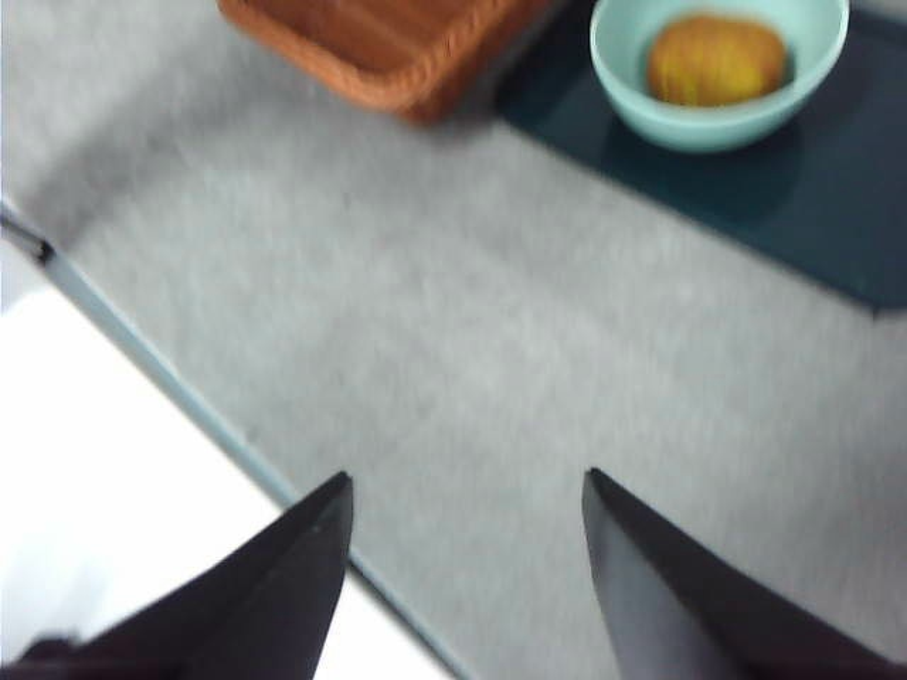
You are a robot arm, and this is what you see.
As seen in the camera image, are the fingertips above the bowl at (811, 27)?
No.
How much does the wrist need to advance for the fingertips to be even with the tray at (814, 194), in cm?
About 22.9 cm.
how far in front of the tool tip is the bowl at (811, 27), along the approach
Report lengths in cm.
About 25.5 cm.
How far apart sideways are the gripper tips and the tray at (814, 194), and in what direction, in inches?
Right: 7.0 in.
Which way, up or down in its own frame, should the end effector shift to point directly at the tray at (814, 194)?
Up.
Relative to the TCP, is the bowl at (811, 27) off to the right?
Yes.
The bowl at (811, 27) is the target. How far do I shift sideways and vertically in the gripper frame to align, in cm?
Right: 17.5 cm, up: 10.2 cm.
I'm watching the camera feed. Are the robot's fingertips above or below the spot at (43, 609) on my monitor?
Above.
